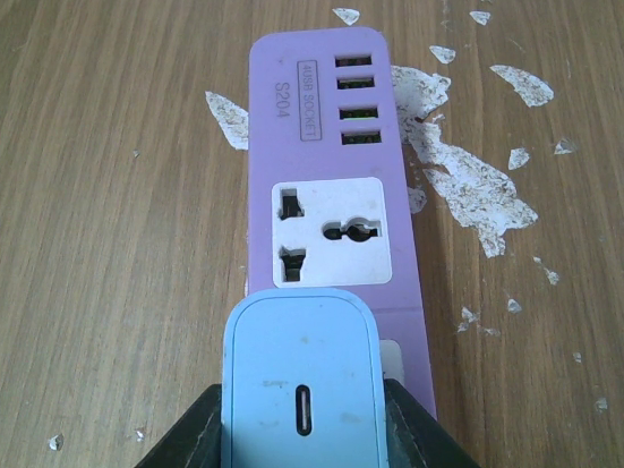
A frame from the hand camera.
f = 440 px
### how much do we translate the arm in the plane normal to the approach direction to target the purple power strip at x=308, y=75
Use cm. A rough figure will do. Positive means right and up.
[+0, +6]

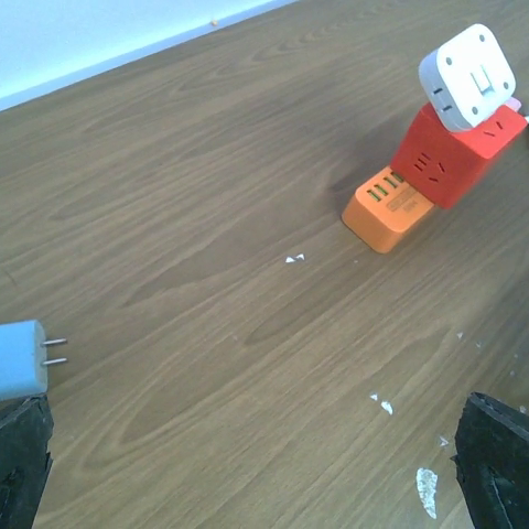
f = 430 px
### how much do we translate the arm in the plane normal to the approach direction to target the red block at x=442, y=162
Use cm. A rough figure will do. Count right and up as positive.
[+14, +1]

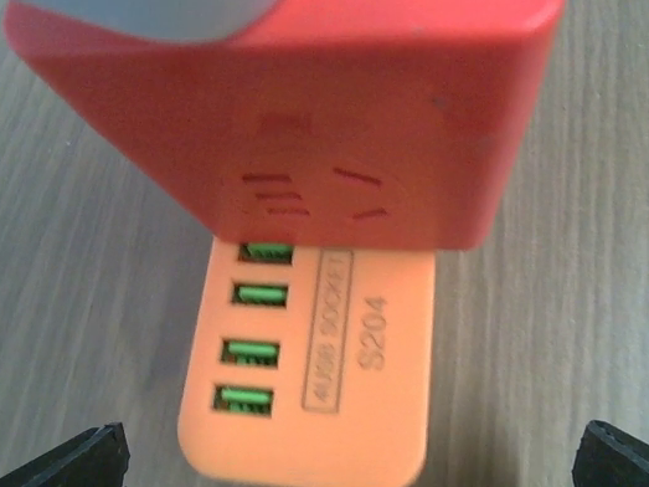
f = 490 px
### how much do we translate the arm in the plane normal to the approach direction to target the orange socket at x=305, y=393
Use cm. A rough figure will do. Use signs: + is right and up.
[-1, +1]

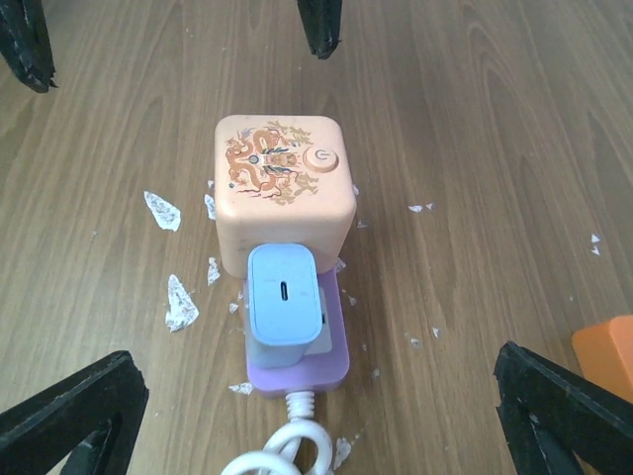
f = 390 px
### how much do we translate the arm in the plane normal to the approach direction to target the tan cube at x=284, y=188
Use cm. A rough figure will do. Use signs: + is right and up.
[-1, +2]

